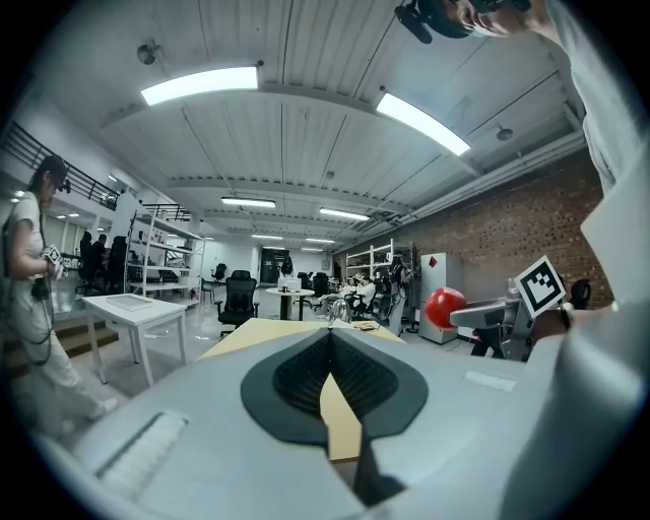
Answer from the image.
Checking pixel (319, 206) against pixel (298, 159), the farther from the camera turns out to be pixel (319, 206).
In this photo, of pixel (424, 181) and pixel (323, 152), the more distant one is pixel (424, 181).
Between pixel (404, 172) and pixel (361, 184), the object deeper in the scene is pixel (361, 184).
